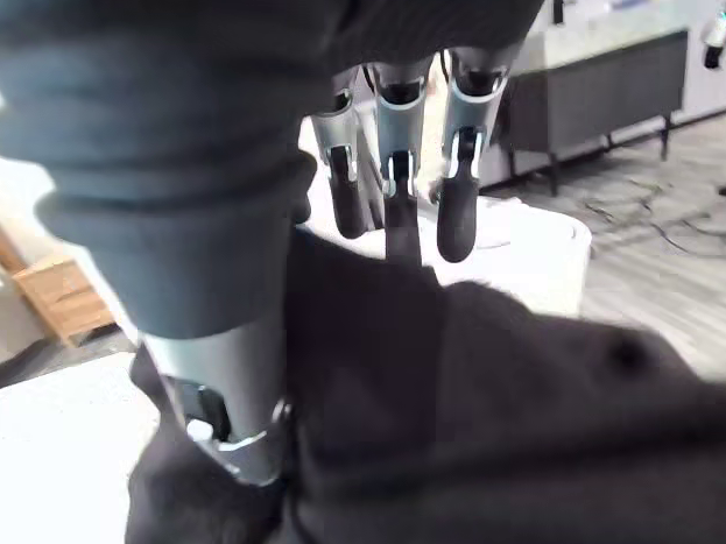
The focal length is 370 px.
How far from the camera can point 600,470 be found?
7.9 cm

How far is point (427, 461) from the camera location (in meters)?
0.08

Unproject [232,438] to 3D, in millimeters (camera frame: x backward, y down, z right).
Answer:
(-72, 34, -26)

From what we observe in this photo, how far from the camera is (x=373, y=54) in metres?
0.07

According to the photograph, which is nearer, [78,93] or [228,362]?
[78,93]

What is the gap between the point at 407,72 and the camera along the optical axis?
122mm

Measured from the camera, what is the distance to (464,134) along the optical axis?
13.9cm

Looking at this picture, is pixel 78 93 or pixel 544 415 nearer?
pixel 78 93

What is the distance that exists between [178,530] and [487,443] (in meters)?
0.07

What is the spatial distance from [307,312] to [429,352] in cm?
3.0

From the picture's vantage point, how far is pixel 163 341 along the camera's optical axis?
0.06 m

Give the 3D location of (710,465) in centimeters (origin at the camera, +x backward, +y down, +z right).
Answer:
(-7.8, 4.1, 7.3)

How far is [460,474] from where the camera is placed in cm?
7.7

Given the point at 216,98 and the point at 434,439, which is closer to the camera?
the point at 216,98

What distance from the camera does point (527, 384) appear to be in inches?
3.30

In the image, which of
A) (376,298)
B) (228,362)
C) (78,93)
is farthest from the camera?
(376,298)

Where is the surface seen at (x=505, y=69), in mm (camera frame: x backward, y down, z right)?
(-113, -59, 41)

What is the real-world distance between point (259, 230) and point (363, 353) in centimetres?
3.9

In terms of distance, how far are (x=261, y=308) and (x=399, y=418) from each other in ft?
0.13

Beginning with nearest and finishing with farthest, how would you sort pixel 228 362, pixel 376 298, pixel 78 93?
pixel 78 93, pixel 228 362, pixel 376 298

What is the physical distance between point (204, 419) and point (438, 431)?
4.9 centimetres

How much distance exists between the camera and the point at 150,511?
0.08m

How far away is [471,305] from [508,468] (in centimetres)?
3.6
